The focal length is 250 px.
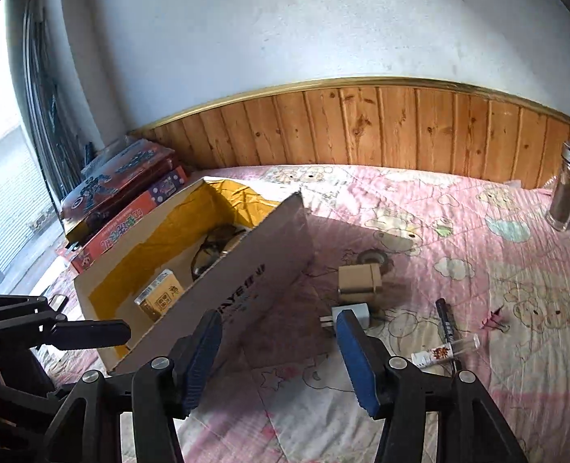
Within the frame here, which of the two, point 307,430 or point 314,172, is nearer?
point 307,430

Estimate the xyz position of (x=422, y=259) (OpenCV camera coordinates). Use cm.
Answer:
(20.6, 3.9, 33.4)

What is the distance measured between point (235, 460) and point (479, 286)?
0.372 m

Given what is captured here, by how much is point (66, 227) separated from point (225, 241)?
0.572 metres

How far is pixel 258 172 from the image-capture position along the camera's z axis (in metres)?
0.696

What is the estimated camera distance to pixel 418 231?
381 millimetres

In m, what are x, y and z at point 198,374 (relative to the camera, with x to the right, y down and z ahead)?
(-0.031, 0.051, 0.076)

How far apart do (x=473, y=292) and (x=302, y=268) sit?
0.842 feet

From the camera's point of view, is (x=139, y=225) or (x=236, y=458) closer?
(x=236, y=458)

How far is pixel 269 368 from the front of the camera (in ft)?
0.835

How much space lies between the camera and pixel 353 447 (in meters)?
0.163

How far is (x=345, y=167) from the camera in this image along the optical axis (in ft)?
2.012

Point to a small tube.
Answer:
(445, 350)

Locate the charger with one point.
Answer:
[361,314]

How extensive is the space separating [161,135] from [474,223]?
1.029 metres

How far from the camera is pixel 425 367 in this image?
0.689 ft

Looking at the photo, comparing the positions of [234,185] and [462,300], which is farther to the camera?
[234,185]

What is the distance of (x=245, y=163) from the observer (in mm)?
783

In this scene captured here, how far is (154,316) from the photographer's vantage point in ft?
1.072
